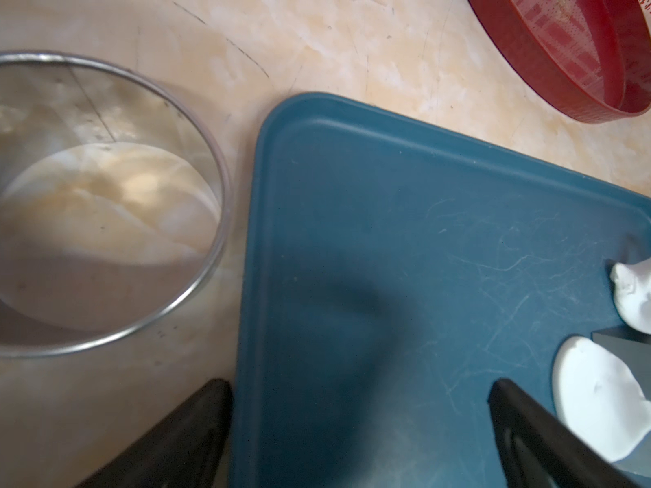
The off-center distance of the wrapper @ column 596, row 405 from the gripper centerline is 14.2 centimetres to the right.
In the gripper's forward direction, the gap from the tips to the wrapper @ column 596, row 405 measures 4.1 centimetres.
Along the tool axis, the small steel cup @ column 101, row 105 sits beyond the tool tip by 2.8 centimetres.
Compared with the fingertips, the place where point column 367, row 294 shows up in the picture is higher.
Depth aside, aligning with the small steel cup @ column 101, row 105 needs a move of 7.7 centimetres to the left and 8.5 centimetres up.
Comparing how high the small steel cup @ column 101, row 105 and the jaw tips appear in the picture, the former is higher.
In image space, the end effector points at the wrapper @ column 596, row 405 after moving down.
